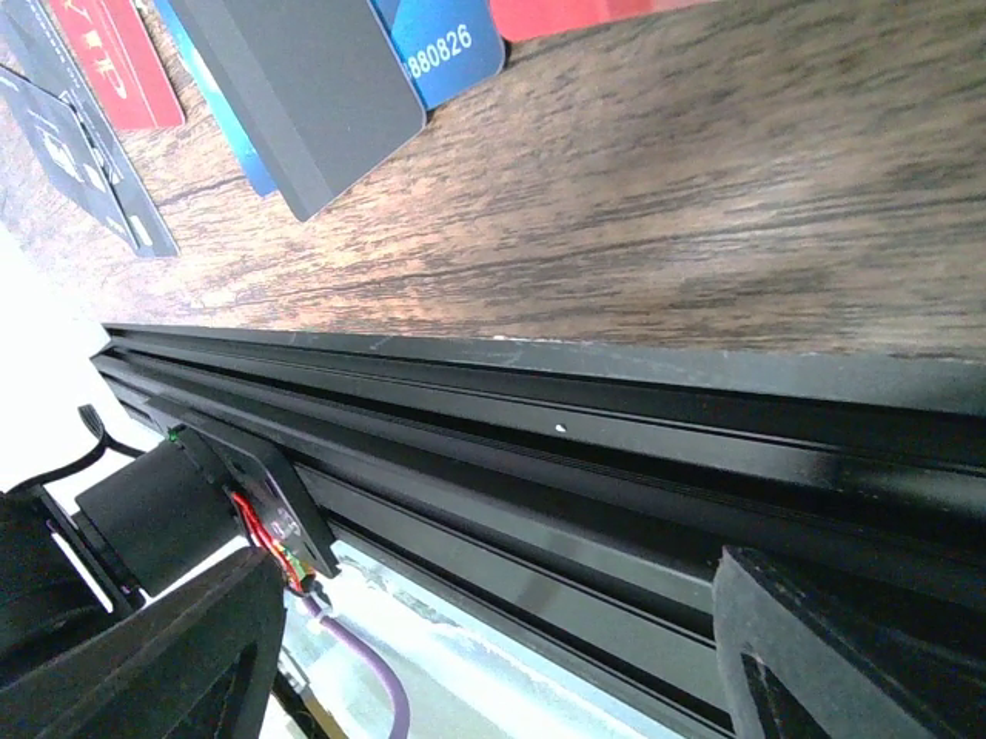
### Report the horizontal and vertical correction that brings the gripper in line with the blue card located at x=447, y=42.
Left: 7 mm and up: 77 mm

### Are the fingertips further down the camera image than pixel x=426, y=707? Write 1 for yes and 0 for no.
0

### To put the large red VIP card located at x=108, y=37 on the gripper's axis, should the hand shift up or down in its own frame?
Up

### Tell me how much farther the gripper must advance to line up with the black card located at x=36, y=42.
139 mm

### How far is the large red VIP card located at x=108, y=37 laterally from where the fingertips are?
Left: 99 mm

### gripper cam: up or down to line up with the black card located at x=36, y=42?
Up

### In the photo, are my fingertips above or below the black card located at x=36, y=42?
Below

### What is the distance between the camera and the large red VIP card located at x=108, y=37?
149 mm

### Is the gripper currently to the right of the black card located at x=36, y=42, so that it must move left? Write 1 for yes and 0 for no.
1

